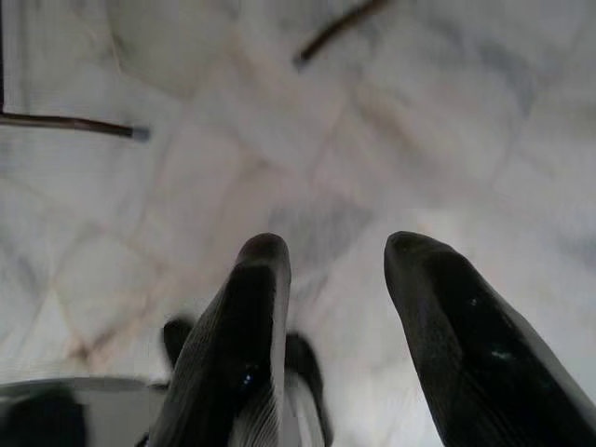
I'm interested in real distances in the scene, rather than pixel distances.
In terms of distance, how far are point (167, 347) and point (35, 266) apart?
0.337 meters

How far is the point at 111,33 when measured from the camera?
0.863m

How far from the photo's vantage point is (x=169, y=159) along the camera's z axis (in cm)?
75.0

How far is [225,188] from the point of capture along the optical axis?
69.4 cm

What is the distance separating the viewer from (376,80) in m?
0.673

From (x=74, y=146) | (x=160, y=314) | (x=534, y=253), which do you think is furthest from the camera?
(x=74, y=146)

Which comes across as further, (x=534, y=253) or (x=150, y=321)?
(x=150, y=321)

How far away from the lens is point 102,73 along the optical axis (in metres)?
0.853

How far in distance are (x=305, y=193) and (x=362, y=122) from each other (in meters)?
0.162

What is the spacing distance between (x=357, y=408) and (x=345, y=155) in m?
0.428

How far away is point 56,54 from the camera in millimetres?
866

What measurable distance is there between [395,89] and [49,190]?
0.744 meters

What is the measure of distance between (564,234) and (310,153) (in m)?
0.439

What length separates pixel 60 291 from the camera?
0.723 metres

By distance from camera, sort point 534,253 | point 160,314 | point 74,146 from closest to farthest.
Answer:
1. point 534,253
2. point 160,314
3. point 74,146

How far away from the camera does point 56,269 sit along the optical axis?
73.6 centimetres

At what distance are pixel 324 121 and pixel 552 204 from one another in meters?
0.405

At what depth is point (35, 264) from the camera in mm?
749

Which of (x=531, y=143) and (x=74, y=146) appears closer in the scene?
(x=531, y=143)

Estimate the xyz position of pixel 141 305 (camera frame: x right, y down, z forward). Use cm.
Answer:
(-29.3, 15.5, 68.8)

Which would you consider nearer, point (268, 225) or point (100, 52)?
point (268, 225)

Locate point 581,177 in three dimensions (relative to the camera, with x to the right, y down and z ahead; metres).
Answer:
(0.459, -0.072, 0.610)

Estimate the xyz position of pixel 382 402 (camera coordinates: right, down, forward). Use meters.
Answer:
(0.134, 0.297, 0.614)
